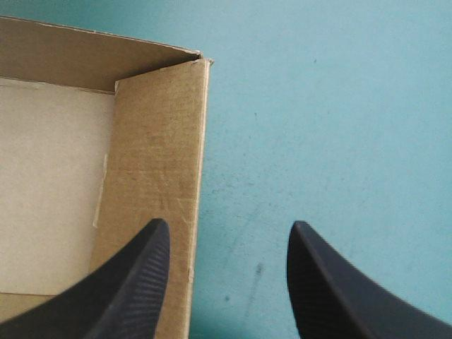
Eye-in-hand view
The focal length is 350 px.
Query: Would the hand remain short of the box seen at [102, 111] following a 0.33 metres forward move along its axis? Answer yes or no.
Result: No
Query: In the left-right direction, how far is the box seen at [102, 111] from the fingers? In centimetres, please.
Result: 10.8 centimetres left
